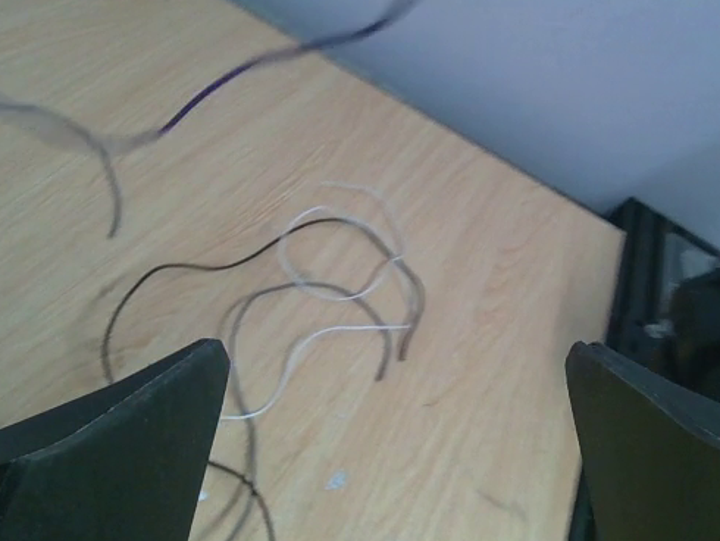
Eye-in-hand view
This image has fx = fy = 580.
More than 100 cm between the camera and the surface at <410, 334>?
no
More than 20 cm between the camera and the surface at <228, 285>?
yes
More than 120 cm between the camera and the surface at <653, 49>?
no
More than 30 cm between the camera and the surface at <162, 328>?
yes
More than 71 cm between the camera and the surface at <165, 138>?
no
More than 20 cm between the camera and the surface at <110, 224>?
yes
